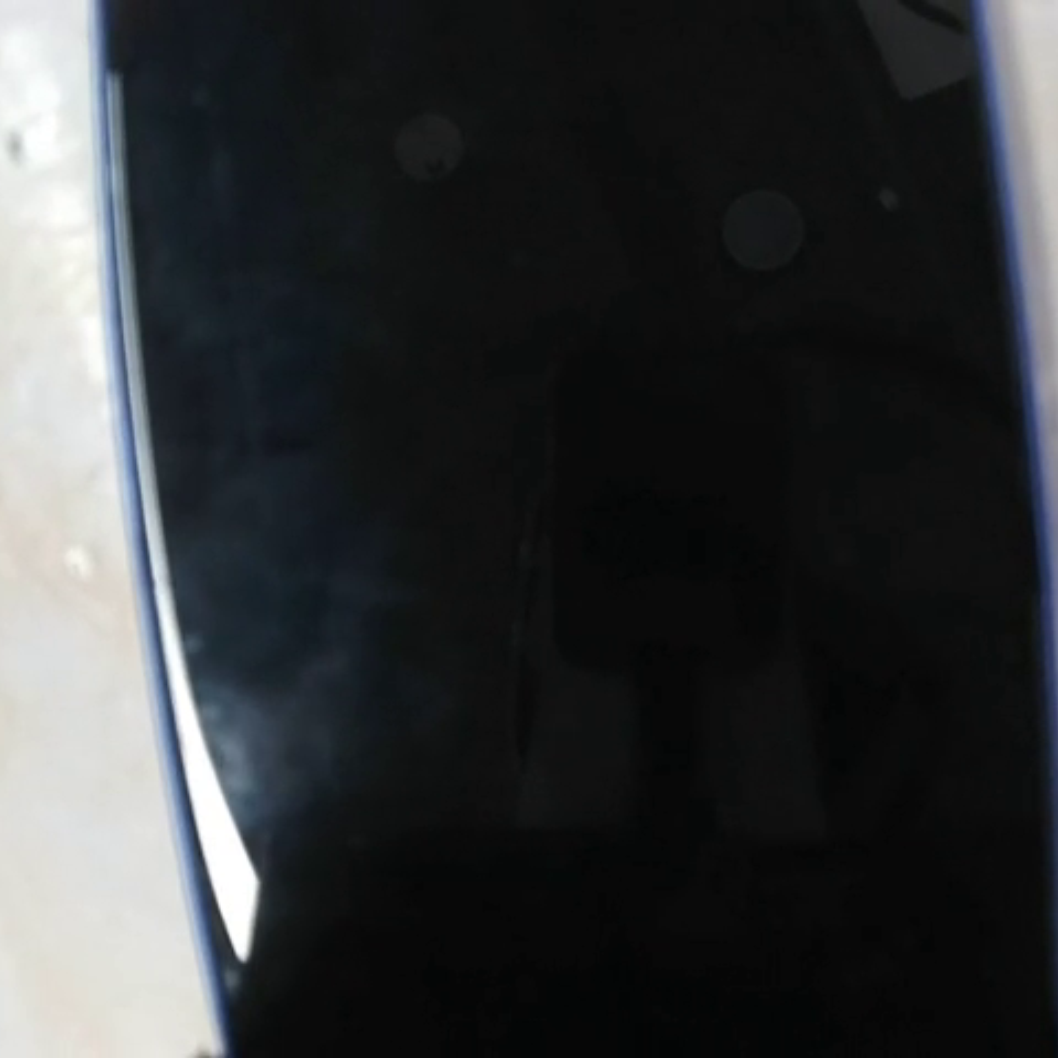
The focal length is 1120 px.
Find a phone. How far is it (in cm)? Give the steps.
Position in the image: (576, 441)
Edge pixels: (135, 548), (1038, 508)
Span in pixels = √((1038 - 135)² + (548 - 508)²) = 904 px
True span ≈ 7.6 cm
Depth = focal length · true span / span in pixels = 1120 · 7.6 / 904 = 9.4 cm
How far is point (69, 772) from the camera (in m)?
0.096
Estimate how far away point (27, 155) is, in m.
0.091
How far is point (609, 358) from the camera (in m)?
0.088
